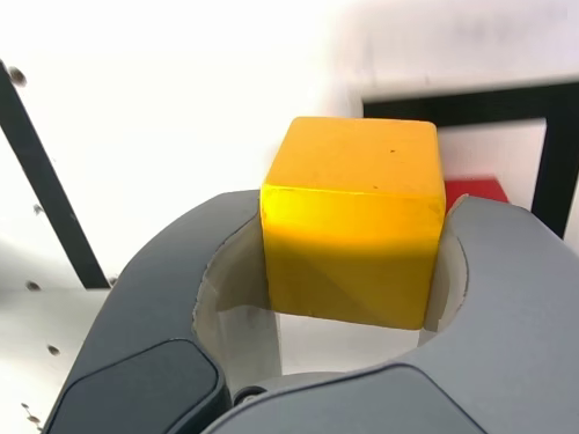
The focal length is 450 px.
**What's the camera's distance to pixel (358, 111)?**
21.2 cm

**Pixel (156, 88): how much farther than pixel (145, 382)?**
15.0 cm

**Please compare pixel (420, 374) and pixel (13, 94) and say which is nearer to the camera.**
Pixel (420, 374)

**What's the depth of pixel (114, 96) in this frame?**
22.1 cm

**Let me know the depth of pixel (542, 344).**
6.5 cm

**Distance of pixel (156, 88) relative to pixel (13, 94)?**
7.9 cm

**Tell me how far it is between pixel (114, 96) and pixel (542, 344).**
21.3 cm

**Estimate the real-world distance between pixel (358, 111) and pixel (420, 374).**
16.7 cm

